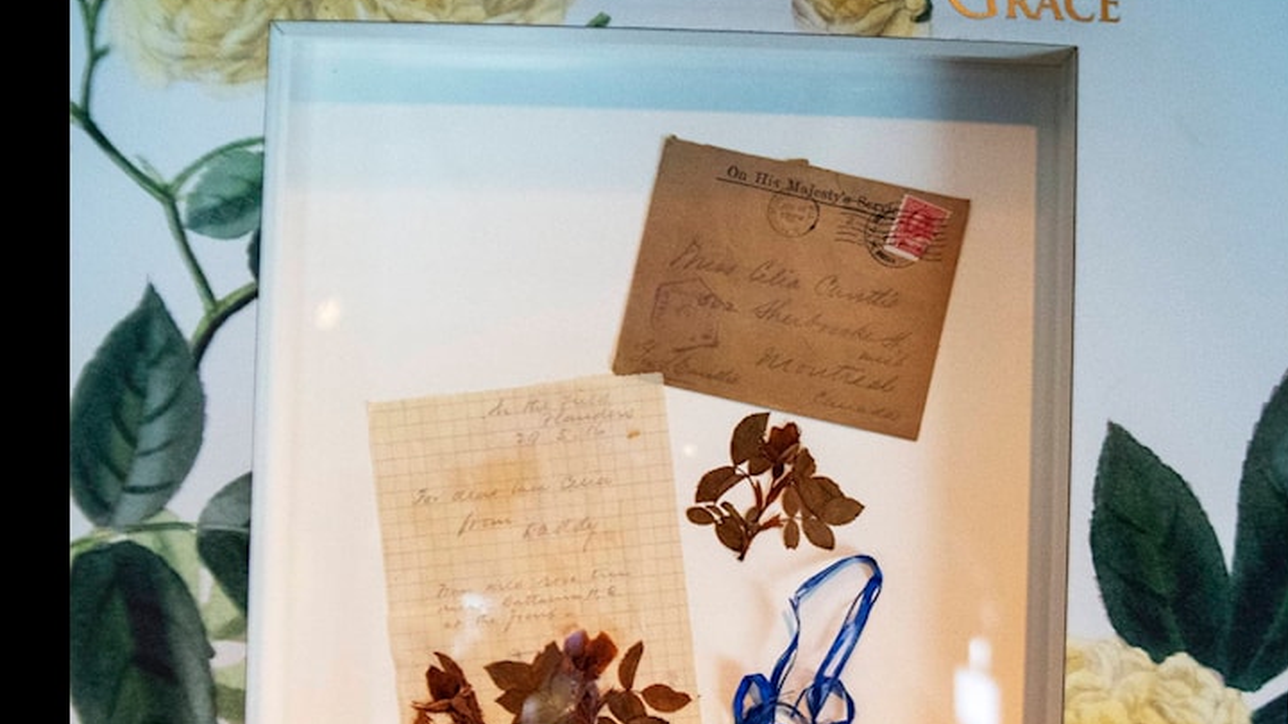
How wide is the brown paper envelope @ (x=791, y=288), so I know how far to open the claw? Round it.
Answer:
Roughly 14 cm
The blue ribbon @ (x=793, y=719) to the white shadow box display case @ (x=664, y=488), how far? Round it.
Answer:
Roughly 12 cm
